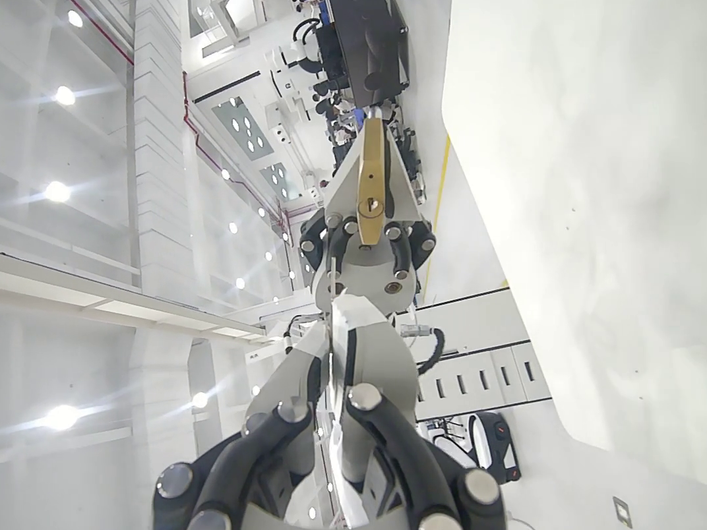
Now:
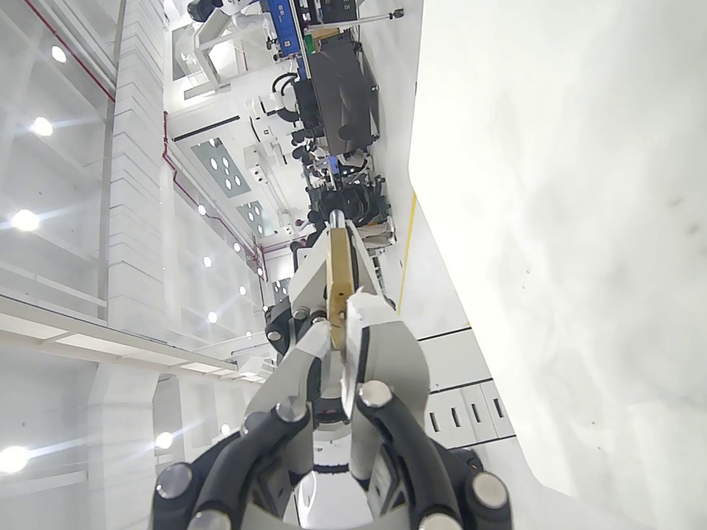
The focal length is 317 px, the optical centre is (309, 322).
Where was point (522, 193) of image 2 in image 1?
[567, 122]
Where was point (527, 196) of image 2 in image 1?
[573, 125]
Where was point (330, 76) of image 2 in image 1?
[354, 19]
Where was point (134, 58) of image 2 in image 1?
[150, 17]
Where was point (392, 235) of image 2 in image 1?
[422, 193]
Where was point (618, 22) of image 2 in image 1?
out of view
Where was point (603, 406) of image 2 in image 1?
[646, 351]
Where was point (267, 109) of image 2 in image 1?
[288, 61]
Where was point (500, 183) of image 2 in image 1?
[544, 113]
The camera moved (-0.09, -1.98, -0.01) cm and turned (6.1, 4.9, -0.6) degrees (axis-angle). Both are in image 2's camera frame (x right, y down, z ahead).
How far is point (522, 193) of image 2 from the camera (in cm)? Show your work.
Same point in image 1: (567, 122)
Lens distortion: too large to triangulate
Estimated depth ~ 29.7 cm
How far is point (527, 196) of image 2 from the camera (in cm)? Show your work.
Same point in image 1: (573, 125)
Lens distortion: too large to triangulate
Estimated depth ~ 29.1 cm
